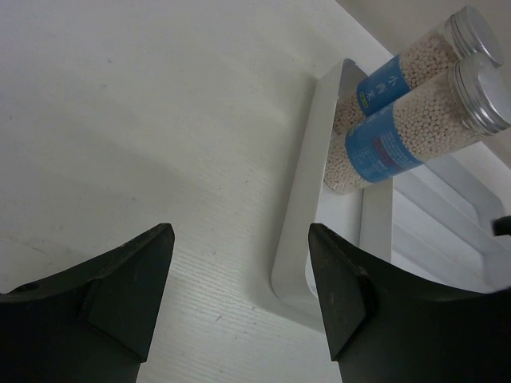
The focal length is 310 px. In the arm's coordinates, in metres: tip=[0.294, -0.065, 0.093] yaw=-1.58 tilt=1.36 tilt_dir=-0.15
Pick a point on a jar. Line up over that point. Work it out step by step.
Jar: at (461, 107)
Where the gripper would land: (176, 262)
Offset right in the image ≈ 0.135 m
Offset up in the image ≈ 0.094 m
Image right, in the arm's axes = (cos(yaw), sin(yaw)) = (cos(-1.58), sin(-1.58)) = (-0.009, -1.000)
Image up, in the arm's axes = (-sin(yaw), cos(yaw)) = (1.000, -0.009)
Move = offset right × image right + offset up × image up = 0.135 × (-0.009, -1.000) + 0.094 × (1.000, -0.009) = (0.093, -0.136) m
New position = tip + move = (0.294, -0.065) + (0.093, -0.136) = (0.387, -0.201) m
Distance to move = √(0.093² + (-0.136)²) = 0.165 m
Lined up to begin with (within 0.02 m)? 0.165 ≥ 0.02, so no
